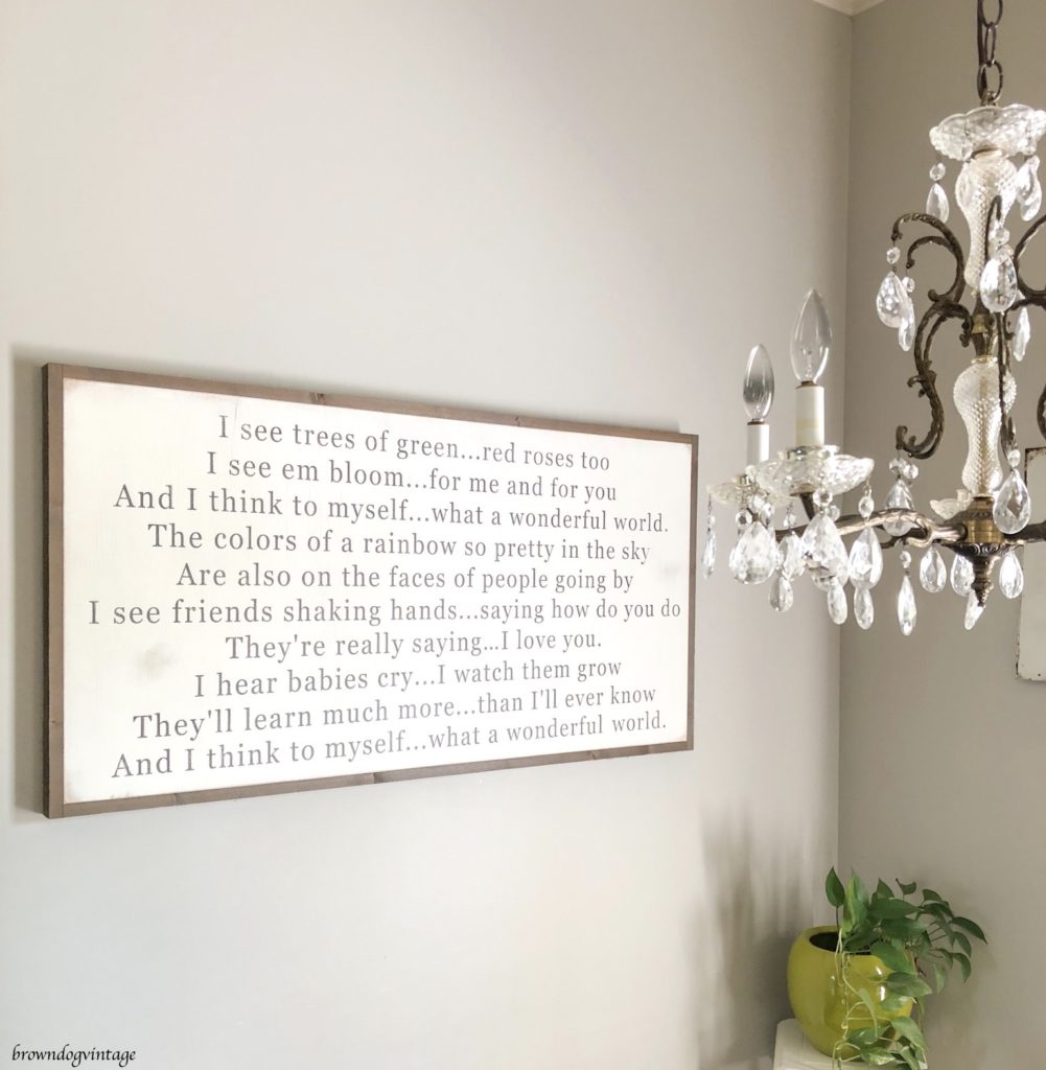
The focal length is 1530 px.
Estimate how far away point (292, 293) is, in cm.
187.0
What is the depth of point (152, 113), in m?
1.778
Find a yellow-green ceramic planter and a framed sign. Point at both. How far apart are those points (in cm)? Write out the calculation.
Yellow-green ceramic planter: at (830, 992), depth ≈ 208.2 cm
Framed sign: at (350, 589), depth ≈ 187.9 cm
Offset in the image plane ≈ 84.2 cm
Depth offset = 208.2 - 187.9 = 20.3 cm
Distance = sqrt(offset in the image plane^2 + depth offset^2) = sqrt(84.2^2 + 20.3^2) = 86.6 cm
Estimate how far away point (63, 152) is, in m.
1.726
